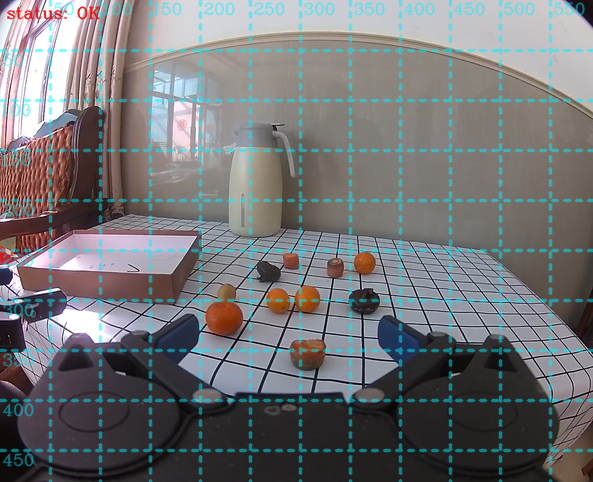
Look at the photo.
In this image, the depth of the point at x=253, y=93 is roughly 68.1 centimeters.
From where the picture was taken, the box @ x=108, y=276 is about 33.2 centimeters away.
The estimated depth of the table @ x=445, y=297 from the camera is 40.6 centimeters.
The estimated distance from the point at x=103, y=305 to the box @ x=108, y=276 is 4.4 centimeters.
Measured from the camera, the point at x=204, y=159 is 77.1 centimeters away.
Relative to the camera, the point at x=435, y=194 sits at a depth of 65.8 centimeters.
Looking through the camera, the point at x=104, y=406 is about 4.4 centimeters away.
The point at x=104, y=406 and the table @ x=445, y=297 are 47.0 centimeters apart.
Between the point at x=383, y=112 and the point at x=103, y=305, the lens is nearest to the point at x=103, y=305.
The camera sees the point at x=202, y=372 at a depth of 24.4 centimeters.
